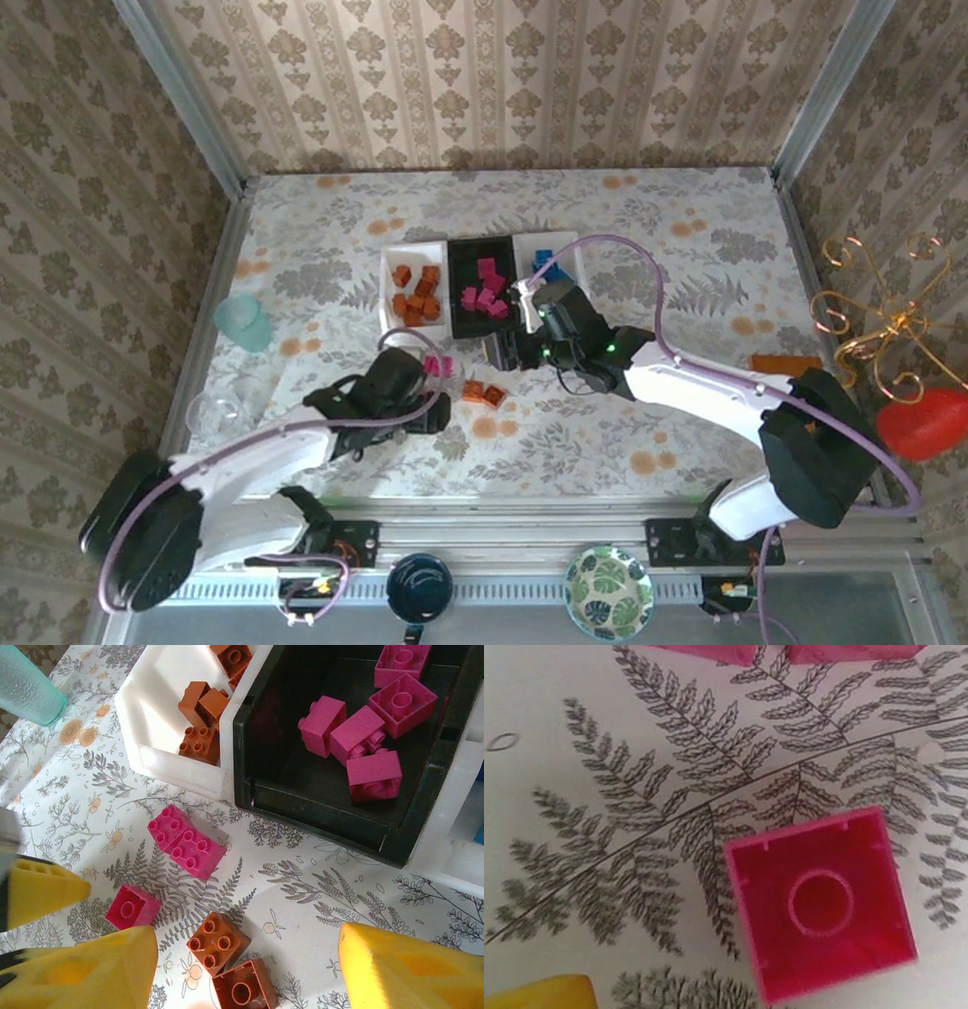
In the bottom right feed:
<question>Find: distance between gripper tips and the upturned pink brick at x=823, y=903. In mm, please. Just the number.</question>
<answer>20</answer>
